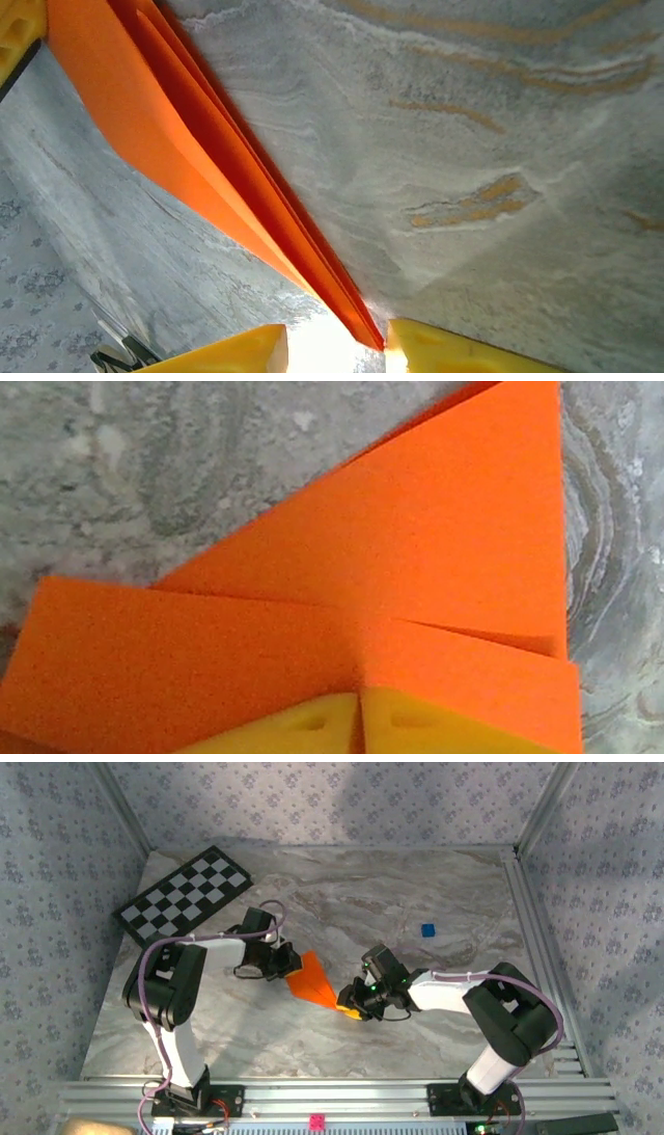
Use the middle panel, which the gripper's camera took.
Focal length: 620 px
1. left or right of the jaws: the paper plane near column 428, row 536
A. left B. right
B
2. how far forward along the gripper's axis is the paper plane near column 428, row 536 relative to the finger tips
0.7 cm
